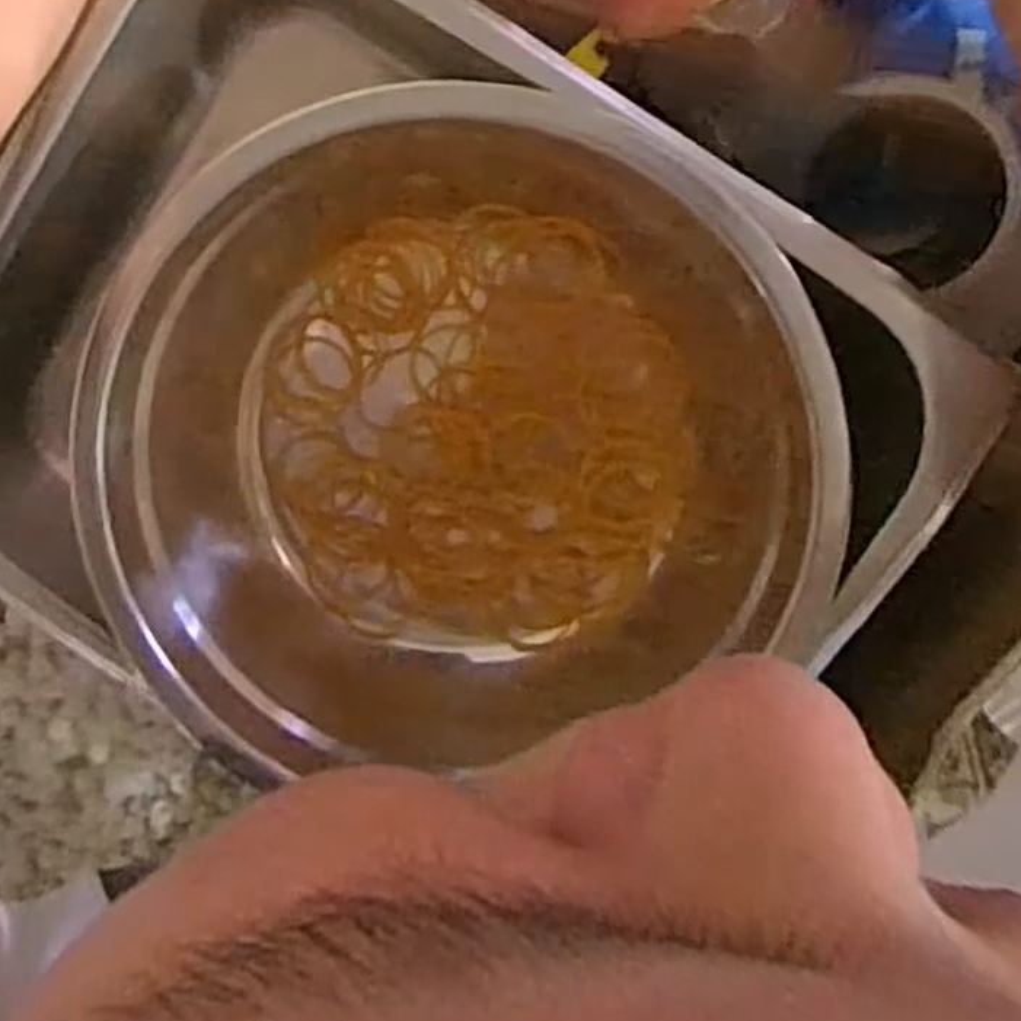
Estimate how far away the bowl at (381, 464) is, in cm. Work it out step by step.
Endpoints: (69, 440), (849, 435)
Actual size ≈ 28.6 cm
Size in the image = √((849 - 69)² + (440 - 435)²) = 780 px
Focal length ≈ 1120 px
Depth = focal length · actual size / size in the image = 1120 · 28.6 / 780 = 41.1 cm
